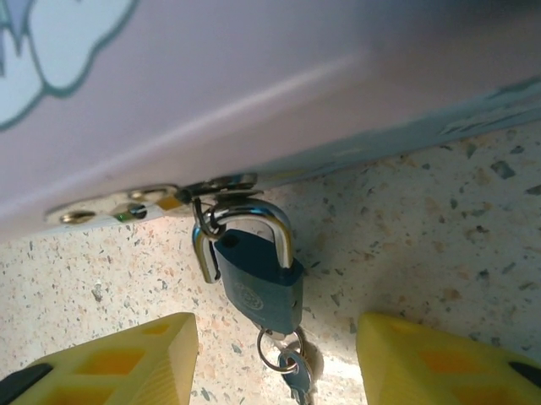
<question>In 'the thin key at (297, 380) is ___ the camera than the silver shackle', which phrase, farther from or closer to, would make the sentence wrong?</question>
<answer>closer to</answer>
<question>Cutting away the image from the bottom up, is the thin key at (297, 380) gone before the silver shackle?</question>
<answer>yes</answer>
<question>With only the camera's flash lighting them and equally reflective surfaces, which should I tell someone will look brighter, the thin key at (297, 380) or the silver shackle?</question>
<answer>the silver shackle</answer>
